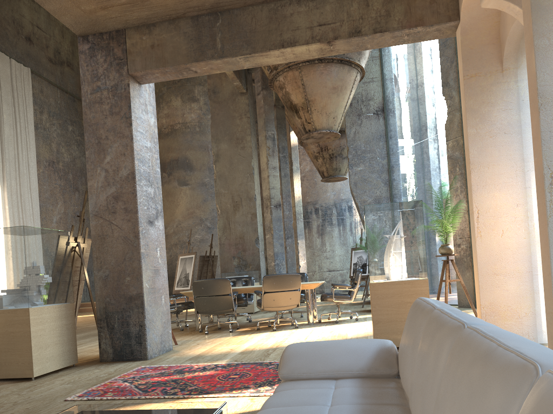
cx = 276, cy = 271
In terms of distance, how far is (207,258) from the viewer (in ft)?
42.2

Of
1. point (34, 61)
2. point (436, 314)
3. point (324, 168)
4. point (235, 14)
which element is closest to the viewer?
point (436, 314)

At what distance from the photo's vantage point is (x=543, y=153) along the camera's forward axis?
9.71 ft

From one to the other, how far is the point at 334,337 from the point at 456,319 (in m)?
5.02

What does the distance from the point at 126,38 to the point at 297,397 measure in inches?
202

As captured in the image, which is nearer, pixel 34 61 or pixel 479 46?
pixel 479 46

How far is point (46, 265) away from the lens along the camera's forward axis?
43228 mm

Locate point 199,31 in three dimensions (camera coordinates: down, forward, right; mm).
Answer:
(-2693, 5326, -870)

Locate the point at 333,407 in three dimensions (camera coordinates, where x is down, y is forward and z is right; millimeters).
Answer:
(507, 1757, 211)

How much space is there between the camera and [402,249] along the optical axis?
33.5 meters

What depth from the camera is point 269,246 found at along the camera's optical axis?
11467 mm

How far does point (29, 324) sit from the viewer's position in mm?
4701

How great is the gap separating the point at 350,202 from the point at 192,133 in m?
7.06

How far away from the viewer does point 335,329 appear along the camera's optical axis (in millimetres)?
7126

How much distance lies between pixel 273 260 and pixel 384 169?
3406 millimetres

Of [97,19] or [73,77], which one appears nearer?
[97,19]

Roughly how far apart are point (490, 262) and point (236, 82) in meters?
8.85

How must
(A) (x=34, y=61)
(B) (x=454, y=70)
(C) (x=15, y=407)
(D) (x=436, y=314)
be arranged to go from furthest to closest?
(A) (x=34, y=61) → (B) (x=454, y=70) → (C) (x=15, y=407) → (D) (x=436, y=314)

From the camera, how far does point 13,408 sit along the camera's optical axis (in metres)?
3.61

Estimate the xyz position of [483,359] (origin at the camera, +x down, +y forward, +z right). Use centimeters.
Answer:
(16, 89, 39)

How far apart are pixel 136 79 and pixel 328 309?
269 inches

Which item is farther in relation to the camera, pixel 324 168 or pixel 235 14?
pixel 324 168

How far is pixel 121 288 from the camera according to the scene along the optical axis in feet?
18.1
